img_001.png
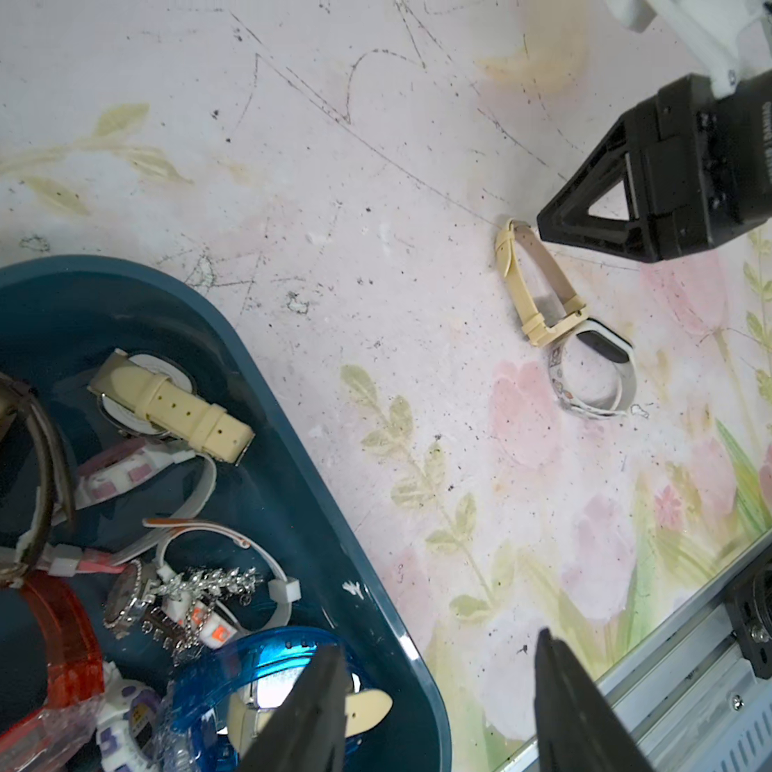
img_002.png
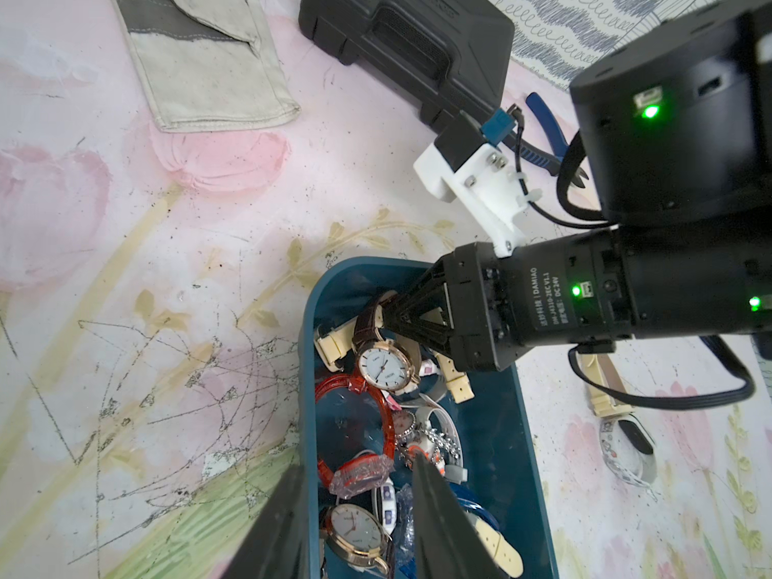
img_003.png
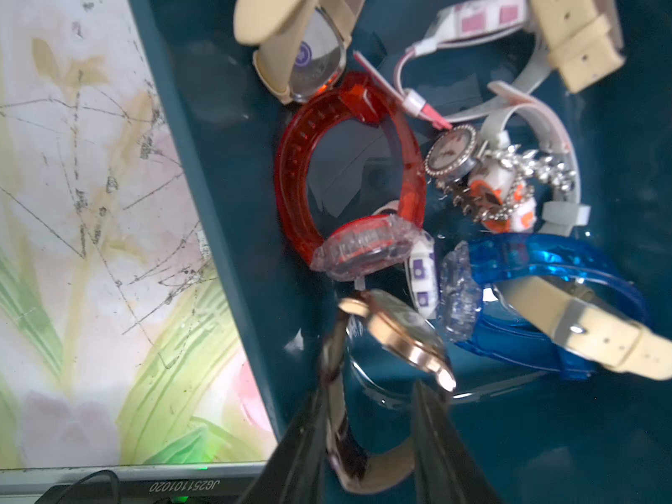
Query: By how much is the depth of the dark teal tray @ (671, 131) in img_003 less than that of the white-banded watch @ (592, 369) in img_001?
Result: 23.2 cm.
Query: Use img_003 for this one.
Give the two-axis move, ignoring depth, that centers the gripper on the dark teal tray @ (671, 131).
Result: 11.0 cm right / 7.6 cm up.
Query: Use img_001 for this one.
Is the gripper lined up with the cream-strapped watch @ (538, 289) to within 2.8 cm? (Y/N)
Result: N.
